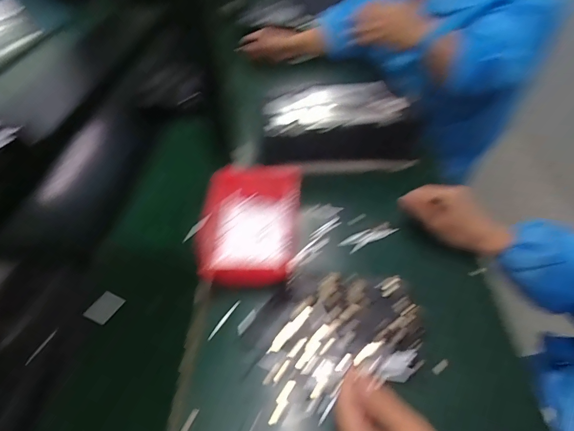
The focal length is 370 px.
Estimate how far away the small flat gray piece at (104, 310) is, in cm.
42.3
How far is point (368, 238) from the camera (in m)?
0.506
